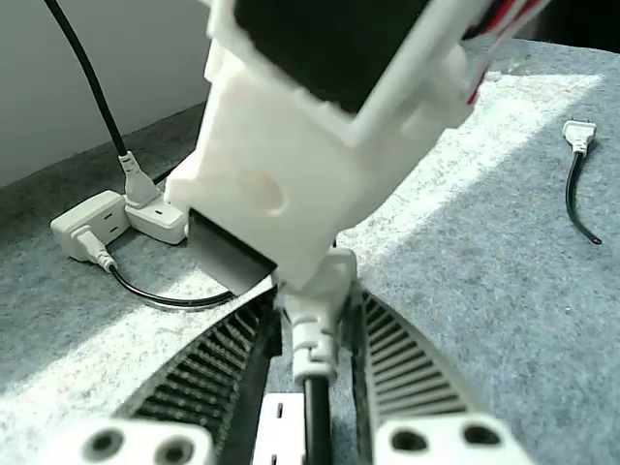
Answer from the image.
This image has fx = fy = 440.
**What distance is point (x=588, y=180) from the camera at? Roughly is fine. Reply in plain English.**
That's 38 centimetres.

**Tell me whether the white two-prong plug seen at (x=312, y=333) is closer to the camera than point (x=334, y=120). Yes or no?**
No

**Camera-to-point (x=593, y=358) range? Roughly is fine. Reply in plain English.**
It's about 23 centimetres away.

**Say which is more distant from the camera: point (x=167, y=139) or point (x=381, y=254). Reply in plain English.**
Point (x=167, y=139).

